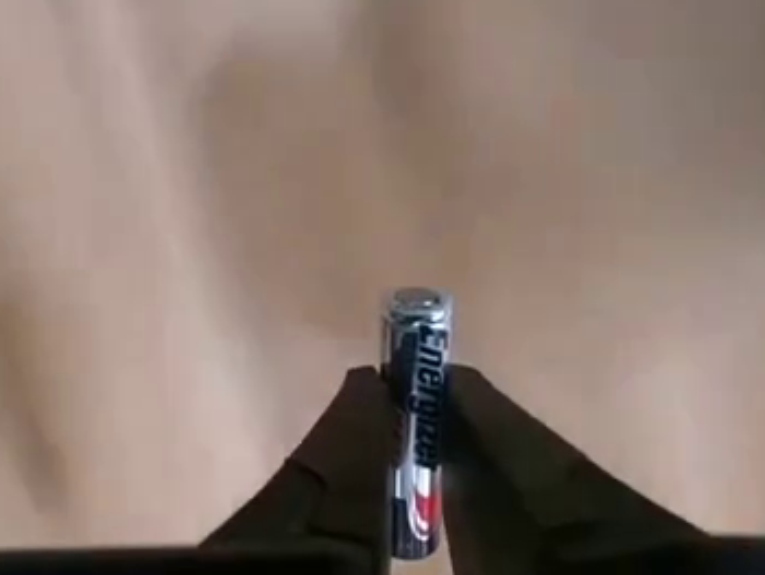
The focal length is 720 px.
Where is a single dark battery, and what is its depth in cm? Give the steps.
Position in the image: (414, 409)
Edge pixels: (407, 560), (420, 290)
Span in the image = sqrt((420 - 407)^2 + (560 - 290)^2) = 270 px
Actual span ≈ 3.8 cm
Distance from the camera = focal length * actual span / span in the image = 720 * 3.8 / 270 = 10.1 cm
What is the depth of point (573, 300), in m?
0.161
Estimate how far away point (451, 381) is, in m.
0.100
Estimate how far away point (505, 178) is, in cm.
15.4
